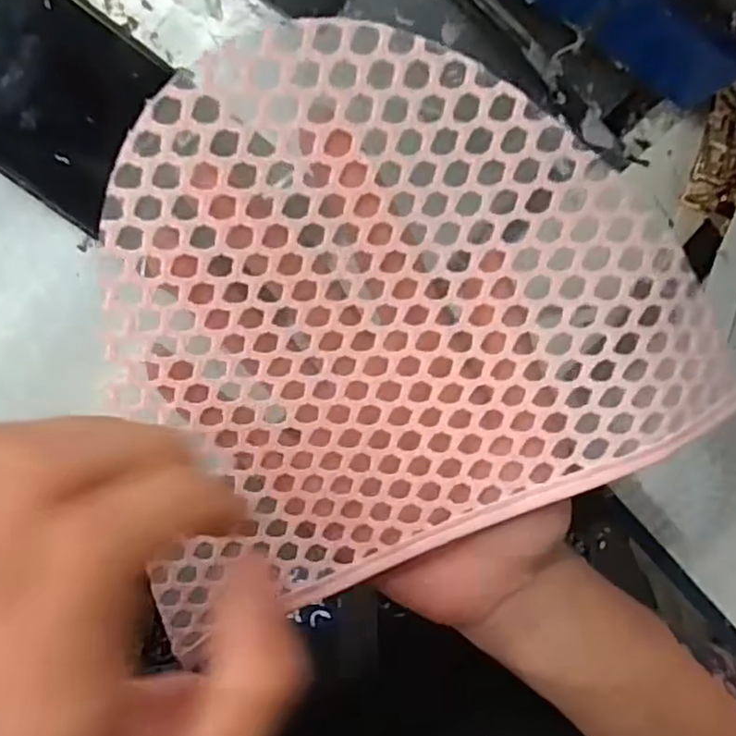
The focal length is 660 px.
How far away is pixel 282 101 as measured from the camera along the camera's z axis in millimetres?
187

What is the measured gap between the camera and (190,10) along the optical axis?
306mm

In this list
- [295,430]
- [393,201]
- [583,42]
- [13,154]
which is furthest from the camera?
[583,42]

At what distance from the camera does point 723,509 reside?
0.35m

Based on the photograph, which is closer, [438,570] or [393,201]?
[393,201]

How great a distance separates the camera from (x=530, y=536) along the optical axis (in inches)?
8.85

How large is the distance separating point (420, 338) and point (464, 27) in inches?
7.08

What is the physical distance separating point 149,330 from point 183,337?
10mm

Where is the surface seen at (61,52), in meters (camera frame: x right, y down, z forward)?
(-0.127, -0.128, 0.286)

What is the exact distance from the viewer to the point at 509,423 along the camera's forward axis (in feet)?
0.70

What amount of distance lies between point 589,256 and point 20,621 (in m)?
0.17

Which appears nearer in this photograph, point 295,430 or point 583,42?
point 295,430

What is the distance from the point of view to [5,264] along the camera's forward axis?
297 millimetres

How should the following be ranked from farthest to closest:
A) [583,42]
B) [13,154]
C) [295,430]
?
[583,42]
[13,154]
[295,430]

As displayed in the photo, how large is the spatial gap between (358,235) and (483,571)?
0.399 ft

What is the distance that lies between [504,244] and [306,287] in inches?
2.39

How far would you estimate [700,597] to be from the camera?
1.140 ft

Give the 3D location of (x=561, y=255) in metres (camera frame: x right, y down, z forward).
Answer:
(0.058, -0.032, 0.204)

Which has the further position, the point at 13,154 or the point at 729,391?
the point at 13,154

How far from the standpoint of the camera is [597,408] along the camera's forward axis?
0.679 feet

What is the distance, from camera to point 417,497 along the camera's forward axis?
0.22 meters

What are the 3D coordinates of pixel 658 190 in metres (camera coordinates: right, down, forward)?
(0.140, -0.084, 0.335)

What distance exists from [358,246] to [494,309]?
46mm
